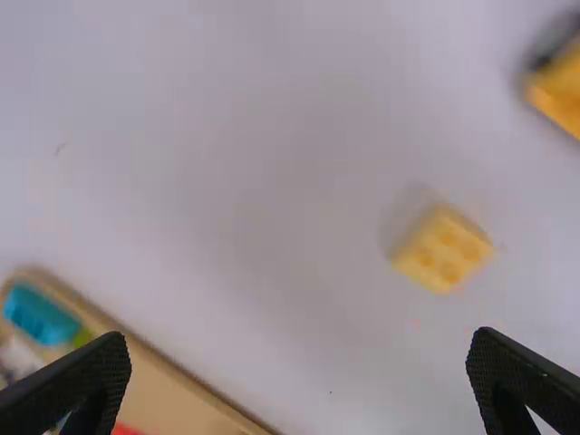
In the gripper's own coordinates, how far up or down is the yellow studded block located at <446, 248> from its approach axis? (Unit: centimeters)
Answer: down 2.1 cm
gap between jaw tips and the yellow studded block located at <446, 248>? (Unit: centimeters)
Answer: 11.9 cm
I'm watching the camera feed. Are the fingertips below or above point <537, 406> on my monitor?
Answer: above
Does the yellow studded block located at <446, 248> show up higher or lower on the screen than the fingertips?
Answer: higher
